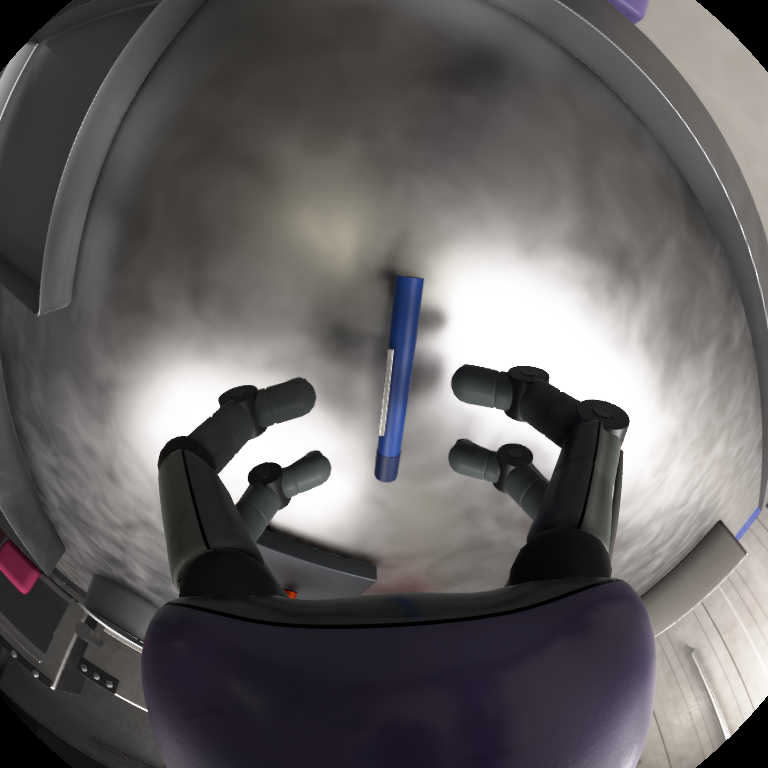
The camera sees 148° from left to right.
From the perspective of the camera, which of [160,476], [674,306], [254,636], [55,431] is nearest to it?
[254,636]

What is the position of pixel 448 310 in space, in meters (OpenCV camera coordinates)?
(0.034, -0.038, 0.151)

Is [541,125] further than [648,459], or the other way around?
[648,459]

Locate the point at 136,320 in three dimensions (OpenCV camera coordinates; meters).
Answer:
(-0.160, -0.041, 0.144)

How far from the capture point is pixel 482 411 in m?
0.176

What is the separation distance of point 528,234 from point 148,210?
0.219 meters

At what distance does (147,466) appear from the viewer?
192 mm

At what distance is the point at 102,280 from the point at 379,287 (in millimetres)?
191

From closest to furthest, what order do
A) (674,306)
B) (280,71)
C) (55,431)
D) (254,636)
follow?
1. (254,636)
2. (280,71)
3. (674,306)
4. (55,431)

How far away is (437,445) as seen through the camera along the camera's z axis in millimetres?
185

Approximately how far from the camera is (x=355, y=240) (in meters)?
0.135

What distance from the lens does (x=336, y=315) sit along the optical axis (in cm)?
15.0

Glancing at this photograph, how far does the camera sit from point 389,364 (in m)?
0.146

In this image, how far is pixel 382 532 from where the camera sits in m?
0.220

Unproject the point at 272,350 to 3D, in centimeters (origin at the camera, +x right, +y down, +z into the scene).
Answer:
(-6.2, -1.9, 15.7)

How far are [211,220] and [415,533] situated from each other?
0.260 meters

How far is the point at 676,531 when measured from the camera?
0.988 feet

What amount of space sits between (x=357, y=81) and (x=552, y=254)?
14.2 cm

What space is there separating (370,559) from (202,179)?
1.013 feet

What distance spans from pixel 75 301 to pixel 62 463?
23.1cm

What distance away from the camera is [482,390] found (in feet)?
0.339

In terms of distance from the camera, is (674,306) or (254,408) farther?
(674,306)

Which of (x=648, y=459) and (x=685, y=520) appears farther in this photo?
(x=685, y=520)
